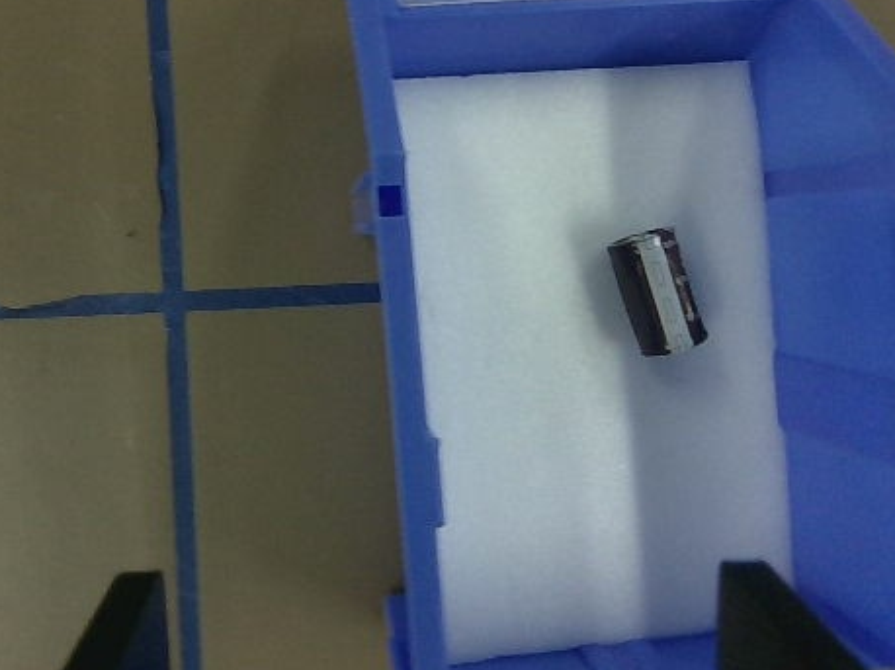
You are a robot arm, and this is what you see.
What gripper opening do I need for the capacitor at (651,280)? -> 3.3 centimeters.
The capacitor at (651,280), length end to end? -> 5.9 centimeters.
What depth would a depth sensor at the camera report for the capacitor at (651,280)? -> 42.4 centimeters.
